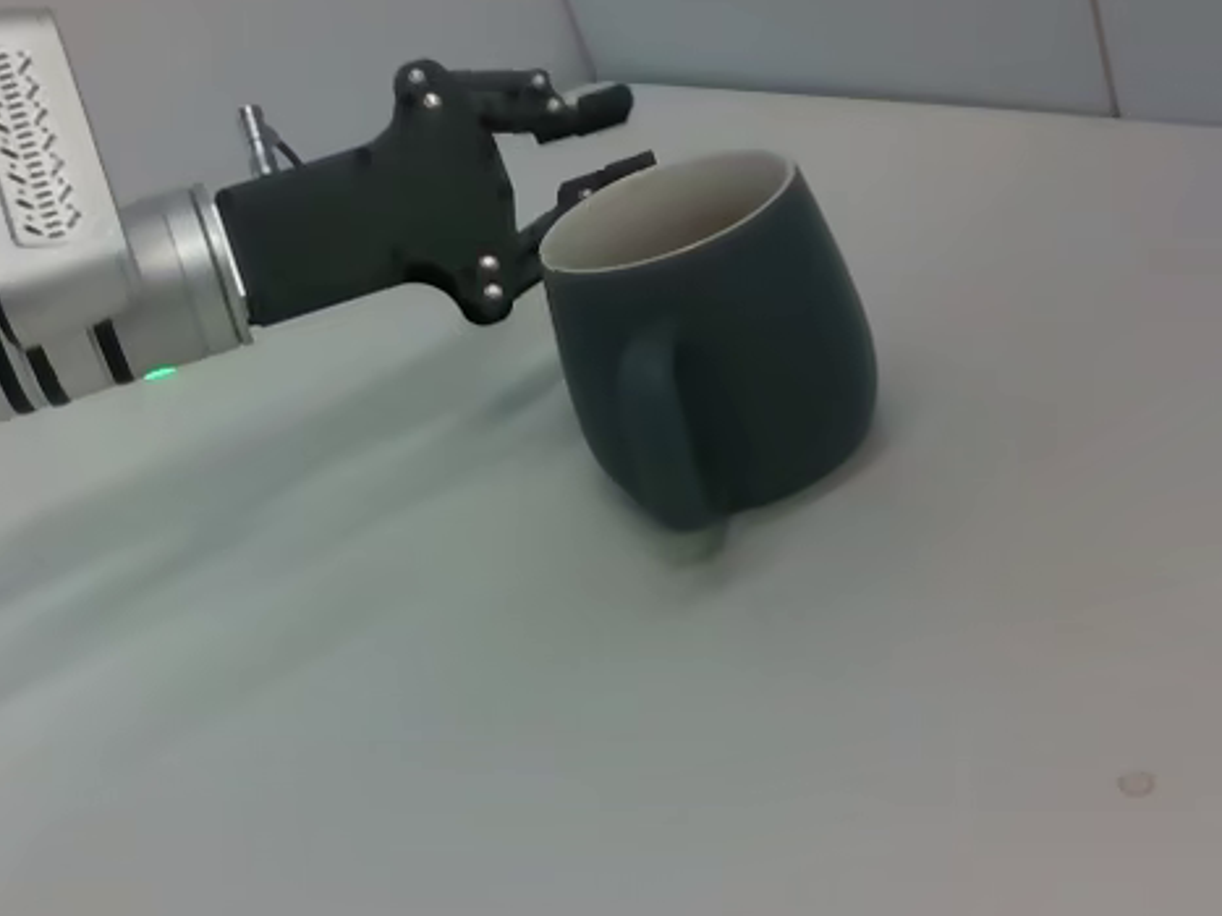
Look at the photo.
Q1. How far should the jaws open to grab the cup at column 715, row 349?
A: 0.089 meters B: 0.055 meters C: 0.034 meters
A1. A

